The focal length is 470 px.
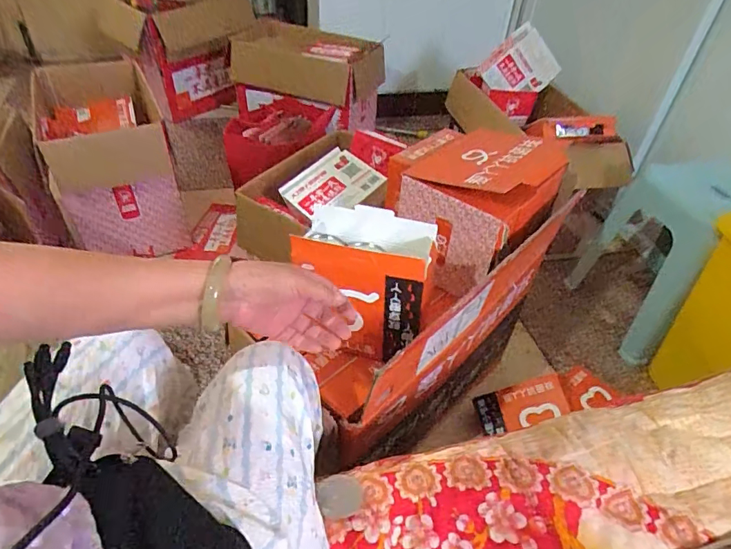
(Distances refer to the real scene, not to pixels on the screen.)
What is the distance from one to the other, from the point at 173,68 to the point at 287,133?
0.414m

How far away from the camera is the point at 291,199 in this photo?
108.6 centimetres

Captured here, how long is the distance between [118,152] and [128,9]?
0.562 metres

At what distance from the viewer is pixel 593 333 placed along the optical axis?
55.17 inches

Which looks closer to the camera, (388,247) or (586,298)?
(388,247)

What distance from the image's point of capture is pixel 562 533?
542 millimetres

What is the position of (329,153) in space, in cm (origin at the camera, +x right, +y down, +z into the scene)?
(-9.1, -30.2, 119.0)

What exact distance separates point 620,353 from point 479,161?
80.3 cm

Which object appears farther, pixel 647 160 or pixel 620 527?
pixel 647 160

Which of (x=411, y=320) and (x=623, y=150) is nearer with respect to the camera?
(x=411, y=320)

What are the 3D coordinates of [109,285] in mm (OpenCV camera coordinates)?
(-211, 9, 391)

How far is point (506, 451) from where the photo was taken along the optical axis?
2.036 ft

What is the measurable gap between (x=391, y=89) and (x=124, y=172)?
3.522ft

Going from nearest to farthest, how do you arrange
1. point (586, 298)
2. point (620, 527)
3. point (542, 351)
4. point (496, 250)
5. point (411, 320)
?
point (620, 527) → point (411, 320) → point (496, 250) → point (542, 351) → point (586, 298)

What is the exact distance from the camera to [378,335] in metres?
0.747

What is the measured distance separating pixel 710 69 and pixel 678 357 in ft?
2.949

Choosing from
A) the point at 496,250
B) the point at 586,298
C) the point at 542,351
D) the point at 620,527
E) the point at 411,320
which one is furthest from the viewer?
the point at 586,298

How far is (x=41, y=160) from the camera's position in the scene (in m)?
1.124

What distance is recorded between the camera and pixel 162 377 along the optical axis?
664 mm

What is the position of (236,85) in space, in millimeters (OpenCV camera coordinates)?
(-428, -628, 1576)

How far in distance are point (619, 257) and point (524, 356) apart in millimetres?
607

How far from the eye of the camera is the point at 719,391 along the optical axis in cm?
69.1

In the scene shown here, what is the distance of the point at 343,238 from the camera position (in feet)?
2.358
